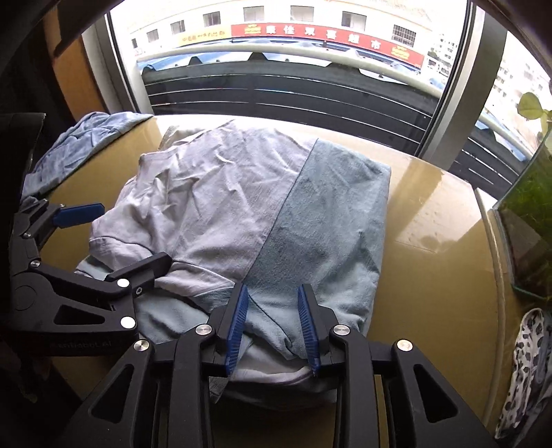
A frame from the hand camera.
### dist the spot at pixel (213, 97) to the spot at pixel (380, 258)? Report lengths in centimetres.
Around 65.6 centimetres

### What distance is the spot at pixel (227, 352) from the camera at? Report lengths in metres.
Around 0.070 metres

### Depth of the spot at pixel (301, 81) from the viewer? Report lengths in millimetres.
Around 429 millimetres

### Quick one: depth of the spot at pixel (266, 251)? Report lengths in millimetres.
Around 128 millimetres

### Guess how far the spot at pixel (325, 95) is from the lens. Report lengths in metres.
Around 0.447 metres

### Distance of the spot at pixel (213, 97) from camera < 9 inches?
No

